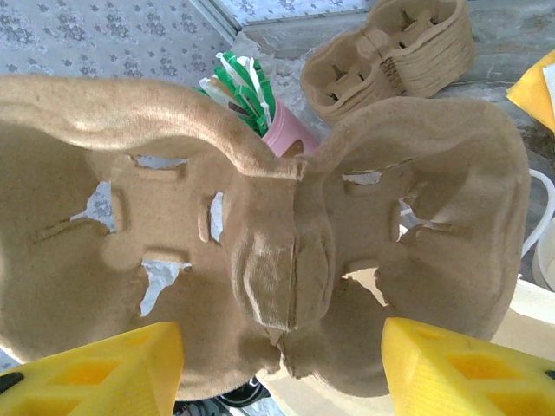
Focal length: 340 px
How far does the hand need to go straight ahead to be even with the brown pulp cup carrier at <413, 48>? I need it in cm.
36.6 centimetres
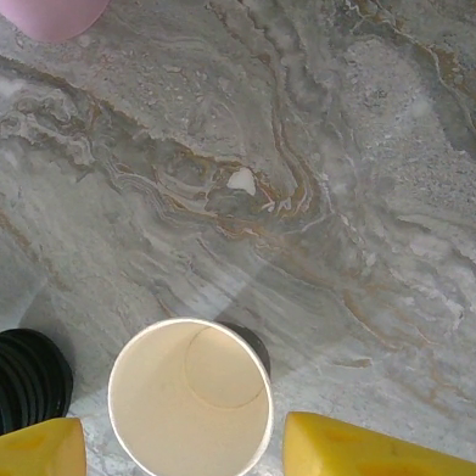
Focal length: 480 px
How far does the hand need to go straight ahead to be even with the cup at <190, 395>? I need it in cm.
20.0 centimetres
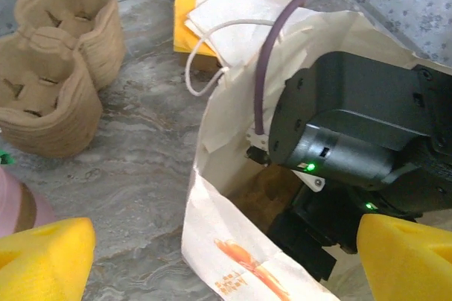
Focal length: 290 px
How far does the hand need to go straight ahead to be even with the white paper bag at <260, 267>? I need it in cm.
4.5 centimetres
